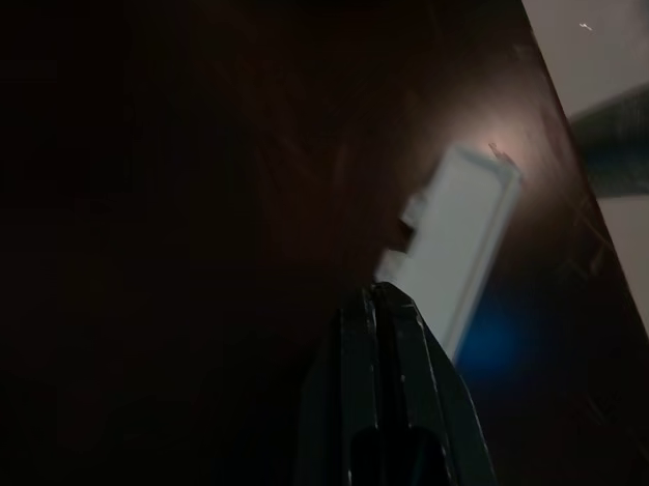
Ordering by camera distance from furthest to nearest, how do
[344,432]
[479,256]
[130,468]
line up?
1. [479,256]
2. [130,468]
3. [344,432]

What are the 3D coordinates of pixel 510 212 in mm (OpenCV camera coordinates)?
(67, -11, 152)

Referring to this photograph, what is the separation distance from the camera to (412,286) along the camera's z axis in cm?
13.8

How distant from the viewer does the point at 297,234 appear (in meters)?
0.143

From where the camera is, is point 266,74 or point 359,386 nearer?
point 359,386

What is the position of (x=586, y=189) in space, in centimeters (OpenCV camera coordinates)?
(10.1, -2.1, 16.1)

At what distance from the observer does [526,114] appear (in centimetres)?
17.1

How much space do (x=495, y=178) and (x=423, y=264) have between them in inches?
1.78

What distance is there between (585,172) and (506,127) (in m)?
0.035

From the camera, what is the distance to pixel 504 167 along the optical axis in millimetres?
158

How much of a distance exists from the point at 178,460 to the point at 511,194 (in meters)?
0.136

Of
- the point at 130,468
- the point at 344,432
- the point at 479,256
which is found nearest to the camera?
the point at 344,432

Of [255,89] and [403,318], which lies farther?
[255,89]

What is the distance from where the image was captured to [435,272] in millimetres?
141

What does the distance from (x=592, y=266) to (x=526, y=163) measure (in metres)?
0.045

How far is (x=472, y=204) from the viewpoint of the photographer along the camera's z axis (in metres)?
0.149

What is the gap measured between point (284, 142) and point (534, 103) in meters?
0.105

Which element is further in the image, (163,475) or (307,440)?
(163,475)

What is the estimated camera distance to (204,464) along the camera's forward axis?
8.8cm

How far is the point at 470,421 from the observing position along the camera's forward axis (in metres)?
0.061

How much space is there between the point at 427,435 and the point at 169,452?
0.059 m

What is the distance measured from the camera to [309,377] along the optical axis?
7.0 cm

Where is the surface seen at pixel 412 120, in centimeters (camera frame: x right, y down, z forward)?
(3.4, -4.8, 16.4)
